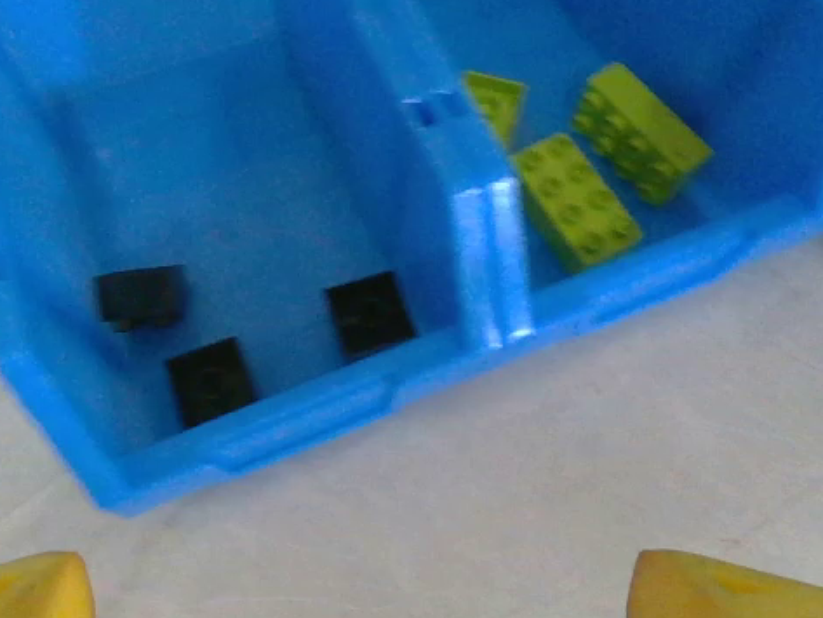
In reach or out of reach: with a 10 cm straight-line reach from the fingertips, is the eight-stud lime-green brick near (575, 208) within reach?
no
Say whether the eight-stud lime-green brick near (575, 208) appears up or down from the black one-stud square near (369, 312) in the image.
up
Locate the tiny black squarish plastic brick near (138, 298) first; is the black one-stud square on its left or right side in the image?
right
